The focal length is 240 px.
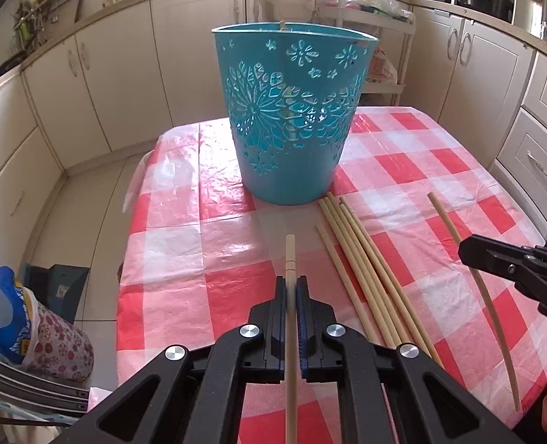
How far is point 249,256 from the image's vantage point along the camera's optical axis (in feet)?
0.640

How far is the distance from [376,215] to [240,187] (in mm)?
142

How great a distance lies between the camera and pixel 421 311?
0.509 ft

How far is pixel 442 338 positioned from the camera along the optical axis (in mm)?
137

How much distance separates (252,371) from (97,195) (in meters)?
1.173

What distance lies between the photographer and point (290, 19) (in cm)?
62.0

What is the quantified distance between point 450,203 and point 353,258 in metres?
0.160

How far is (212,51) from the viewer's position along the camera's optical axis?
30.03 inches

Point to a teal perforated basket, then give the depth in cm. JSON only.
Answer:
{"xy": [292, 122], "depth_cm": 15.7}

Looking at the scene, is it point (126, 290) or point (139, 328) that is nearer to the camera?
point (139, 328)

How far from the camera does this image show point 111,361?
475mm

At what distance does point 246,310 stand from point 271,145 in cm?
12.4

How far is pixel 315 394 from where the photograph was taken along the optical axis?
123mm

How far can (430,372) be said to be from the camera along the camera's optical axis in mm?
48

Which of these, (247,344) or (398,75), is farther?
(398,75)

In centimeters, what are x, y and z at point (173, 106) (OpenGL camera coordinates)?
(-45.0, 51.4, -91.4)

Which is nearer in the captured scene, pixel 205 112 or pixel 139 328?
pixel 139 328

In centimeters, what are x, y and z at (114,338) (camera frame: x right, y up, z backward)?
(-46.6, -33.4, -52.1)
